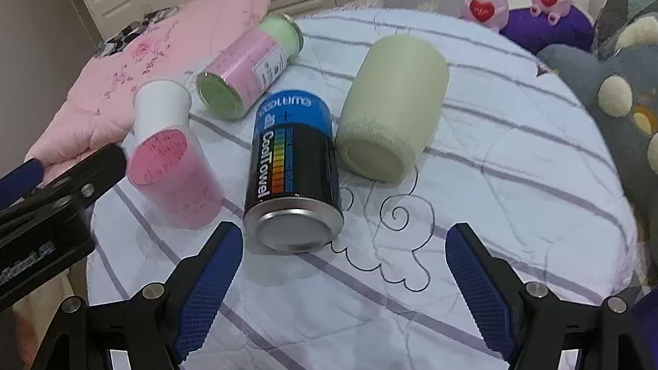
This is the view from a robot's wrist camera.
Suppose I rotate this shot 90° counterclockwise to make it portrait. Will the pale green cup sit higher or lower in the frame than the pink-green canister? higher
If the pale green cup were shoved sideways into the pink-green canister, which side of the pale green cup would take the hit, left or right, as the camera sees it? left
